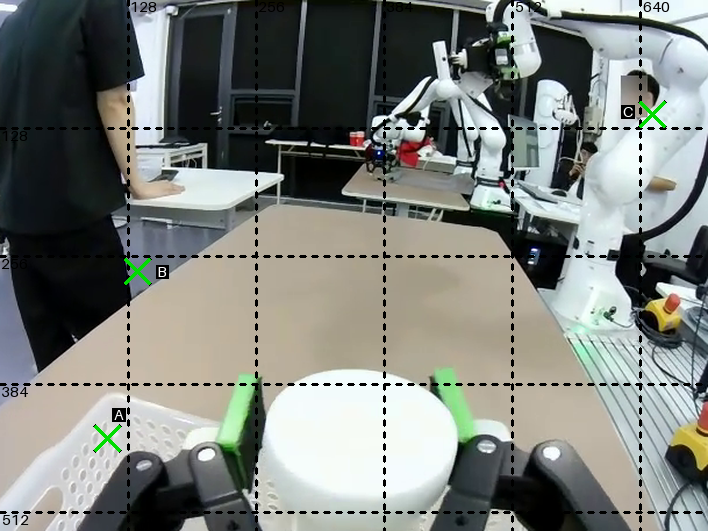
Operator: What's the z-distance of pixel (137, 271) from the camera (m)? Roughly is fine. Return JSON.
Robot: {"answer_m": 3.0}
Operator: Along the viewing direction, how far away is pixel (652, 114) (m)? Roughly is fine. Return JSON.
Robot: {"answer_m": 0.7}
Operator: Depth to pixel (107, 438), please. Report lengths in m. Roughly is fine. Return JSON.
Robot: {"answer_m": 0.2}
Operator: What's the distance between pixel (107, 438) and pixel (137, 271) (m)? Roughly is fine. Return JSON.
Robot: {"answer_m": 3.2}
